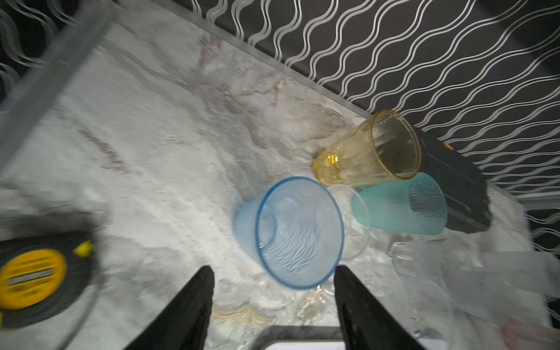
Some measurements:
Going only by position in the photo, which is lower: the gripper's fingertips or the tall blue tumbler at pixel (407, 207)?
the gripper's fingertips

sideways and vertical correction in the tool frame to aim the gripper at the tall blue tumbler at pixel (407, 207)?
right: 17.3 centimetres, down: 7.4 centimetres

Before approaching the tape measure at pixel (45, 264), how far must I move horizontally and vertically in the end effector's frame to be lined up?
left: 20.3 centimetres, down: 6.3 centimetres

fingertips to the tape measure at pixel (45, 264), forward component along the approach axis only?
approximately 5.5 centimetres

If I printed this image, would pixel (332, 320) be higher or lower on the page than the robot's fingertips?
lower

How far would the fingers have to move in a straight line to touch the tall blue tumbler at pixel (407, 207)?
approximately 23.6 centimetres

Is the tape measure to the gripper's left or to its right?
left

